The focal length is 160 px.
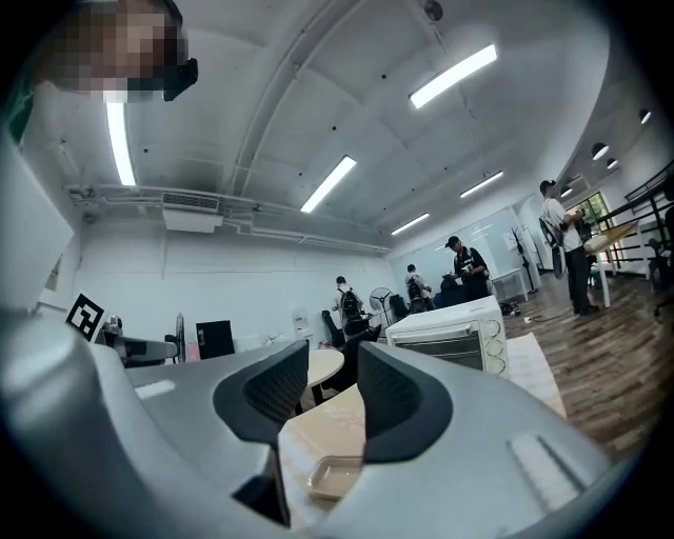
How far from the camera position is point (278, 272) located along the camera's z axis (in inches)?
130.64

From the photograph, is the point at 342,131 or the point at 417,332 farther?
the point at 342,131

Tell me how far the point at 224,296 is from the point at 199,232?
135.2 centimetres

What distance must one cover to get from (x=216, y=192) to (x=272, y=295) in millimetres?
2246

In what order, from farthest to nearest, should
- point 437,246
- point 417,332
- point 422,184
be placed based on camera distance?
point 437,246
point 422,184
point 417,332

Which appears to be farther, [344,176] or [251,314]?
[344,176]

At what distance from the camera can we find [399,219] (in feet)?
17.358

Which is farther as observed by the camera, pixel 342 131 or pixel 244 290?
pixel 244 290

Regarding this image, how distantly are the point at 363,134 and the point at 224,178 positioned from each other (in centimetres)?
247.6

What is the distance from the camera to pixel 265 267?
10.408 ft

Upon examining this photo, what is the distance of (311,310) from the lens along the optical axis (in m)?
3.451

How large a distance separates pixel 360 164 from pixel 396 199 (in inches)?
77.74

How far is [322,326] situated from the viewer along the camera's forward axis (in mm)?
3465

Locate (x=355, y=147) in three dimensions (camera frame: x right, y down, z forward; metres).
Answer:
(0.445, -2.136, 2.496)

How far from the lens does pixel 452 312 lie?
1.722 ft

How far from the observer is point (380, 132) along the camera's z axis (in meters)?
2.238

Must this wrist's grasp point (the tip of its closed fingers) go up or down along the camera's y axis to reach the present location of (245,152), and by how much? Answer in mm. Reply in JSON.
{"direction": "up", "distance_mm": 1775}

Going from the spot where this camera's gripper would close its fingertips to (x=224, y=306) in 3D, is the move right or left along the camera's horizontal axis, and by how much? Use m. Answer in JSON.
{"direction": "left", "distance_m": 1.850}

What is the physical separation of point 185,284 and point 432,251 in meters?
6.205

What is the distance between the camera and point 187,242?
2323mm

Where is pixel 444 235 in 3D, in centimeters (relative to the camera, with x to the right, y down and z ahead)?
(349.6, -91.3, 422.7)

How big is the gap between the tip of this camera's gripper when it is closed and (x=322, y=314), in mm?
3591

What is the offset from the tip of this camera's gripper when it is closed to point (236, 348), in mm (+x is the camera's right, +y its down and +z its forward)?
(-1101, 934, 1470)

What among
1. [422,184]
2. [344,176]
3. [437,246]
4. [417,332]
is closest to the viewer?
[417,332]

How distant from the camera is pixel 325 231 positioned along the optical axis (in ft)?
14.367

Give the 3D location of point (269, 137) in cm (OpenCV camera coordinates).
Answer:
(-93.6, -193.5, 193.4)

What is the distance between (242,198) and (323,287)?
2621 mm
